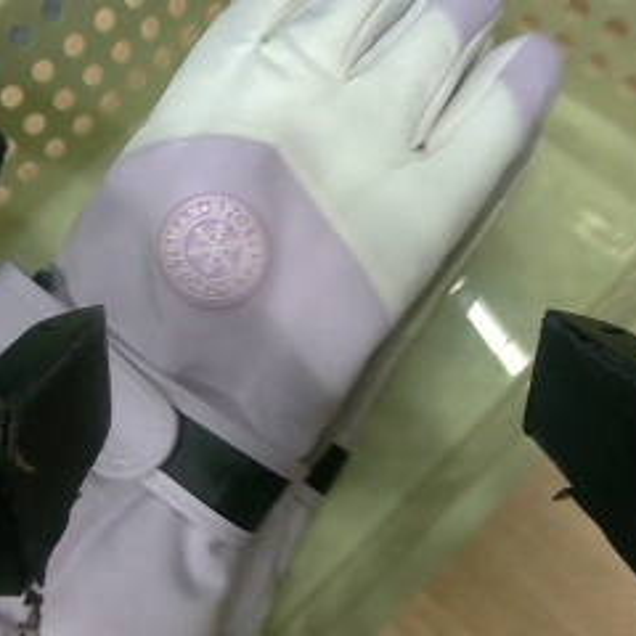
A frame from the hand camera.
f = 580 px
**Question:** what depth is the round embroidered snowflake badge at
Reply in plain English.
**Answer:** I'd say 154 mm.

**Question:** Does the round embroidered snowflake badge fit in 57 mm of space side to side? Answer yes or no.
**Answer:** yes

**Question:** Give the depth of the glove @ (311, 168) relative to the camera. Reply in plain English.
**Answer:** Roughly 160 mm.

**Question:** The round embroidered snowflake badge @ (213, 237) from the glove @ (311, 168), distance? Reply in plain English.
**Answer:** They're about 34 mm apart.

